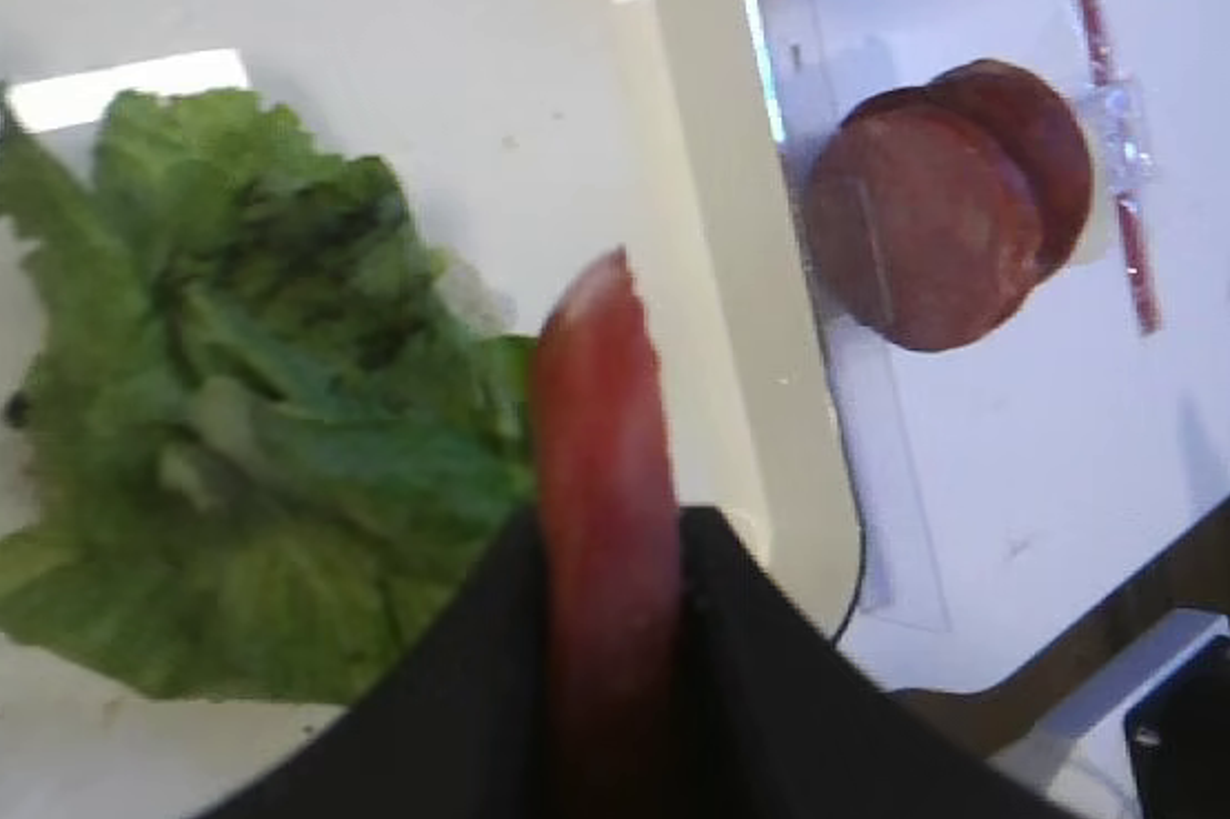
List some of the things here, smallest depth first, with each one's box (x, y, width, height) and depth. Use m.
salami slice: [926, 60, 169, 220]; 0.263 m
salami slice: [804, 98, 240, 253]; 0.265 m

